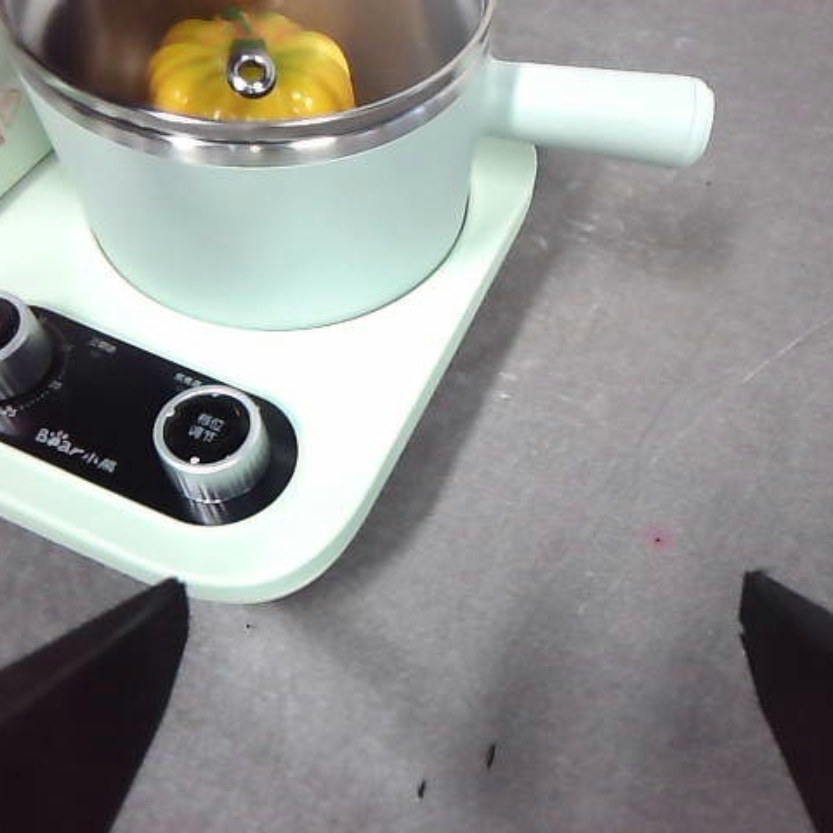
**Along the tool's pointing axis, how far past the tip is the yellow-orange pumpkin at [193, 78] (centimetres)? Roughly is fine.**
20

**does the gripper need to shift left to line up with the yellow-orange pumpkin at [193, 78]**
yes

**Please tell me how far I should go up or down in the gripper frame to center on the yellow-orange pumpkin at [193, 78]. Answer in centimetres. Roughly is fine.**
8 up

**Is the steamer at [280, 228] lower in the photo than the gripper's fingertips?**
no

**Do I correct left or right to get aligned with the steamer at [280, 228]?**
left

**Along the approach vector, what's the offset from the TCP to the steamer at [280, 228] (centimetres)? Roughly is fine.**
15

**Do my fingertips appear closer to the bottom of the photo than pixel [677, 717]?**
no

